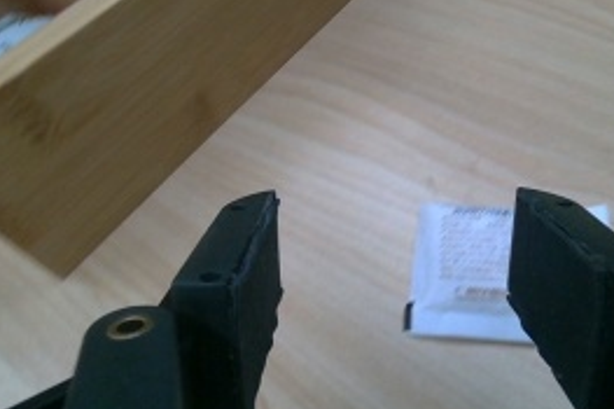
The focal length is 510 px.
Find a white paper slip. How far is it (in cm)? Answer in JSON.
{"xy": [458, 307], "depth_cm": 16.6}
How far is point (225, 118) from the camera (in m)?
0.23
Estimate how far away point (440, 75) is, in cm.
22.9
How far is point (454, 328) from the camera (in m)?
0.16
